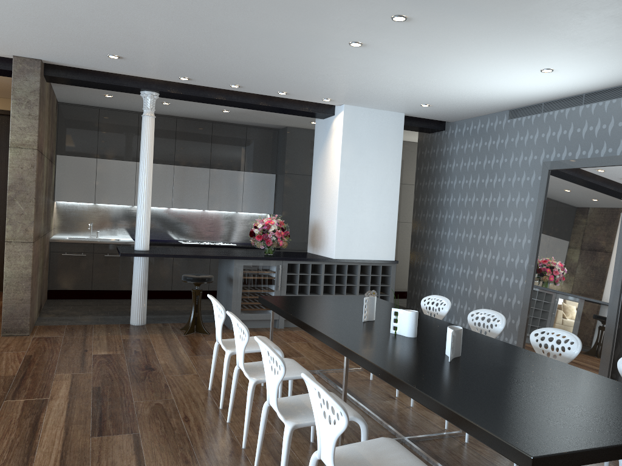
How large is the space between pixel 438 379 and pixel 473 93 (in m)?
4.25

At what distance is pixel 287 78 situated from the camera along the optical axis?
5.94 metres

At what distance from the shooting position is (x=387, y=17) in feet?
13.0

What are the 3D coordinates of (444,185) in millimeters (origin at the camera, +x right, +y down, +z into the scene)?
(1997, -702, 8031)

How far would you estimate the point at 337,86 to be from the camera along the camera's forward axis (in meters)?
6.16

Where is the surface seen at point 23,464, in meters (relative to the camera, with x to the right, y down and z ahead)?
(-1.64, 1.32, 3.07)

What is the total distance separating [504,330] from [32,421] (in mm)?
5304

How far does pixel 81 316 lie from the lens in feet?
23.0

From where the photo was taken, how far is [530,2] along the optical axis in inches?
139

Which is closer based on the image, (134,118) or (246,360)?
(246,360)

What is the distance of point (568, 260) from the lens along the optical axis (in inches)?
226

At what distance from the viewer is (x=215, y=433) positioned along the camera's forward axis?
144 inches

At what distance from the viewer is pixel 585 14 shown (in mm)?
3672

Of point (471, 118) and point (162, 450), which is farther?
point (471, 118)

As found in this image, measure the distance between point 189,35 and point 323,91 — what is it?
7.18ft

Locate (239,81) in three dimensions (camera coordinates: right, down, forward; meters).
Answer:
(-0.83, -1.75, 6.23)

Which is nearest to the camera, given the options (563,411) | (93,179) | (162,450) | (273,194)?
(563,411)

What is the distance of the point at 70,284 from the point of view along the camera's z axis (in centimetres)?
811

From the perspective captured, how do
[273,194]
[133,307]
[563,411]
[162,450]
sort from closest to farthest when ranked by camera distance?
[563,411], [162,450], [133,307], [273,194]

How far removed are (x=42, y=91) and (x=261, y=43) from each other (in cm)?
284

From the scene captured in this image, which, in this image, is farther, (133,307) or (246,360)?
(133,307)

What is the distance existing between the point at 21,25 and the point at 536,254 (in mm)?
5671

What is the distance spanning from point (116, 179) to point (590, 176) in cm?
676
